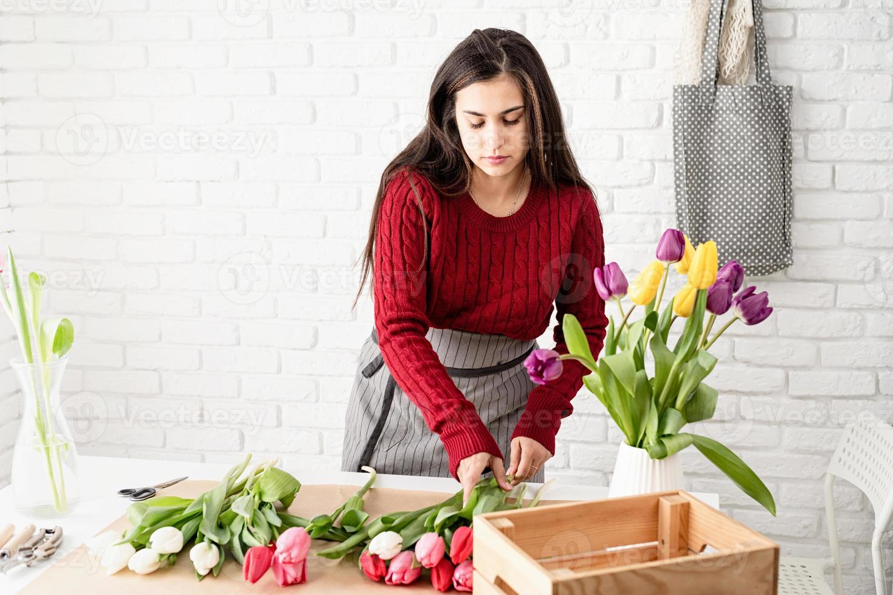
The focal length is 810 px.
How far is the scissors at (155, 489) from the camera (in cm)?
126.1
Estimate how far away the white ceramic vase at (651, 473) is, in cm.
97.9
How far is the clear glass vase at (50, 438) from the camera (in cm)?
117.8
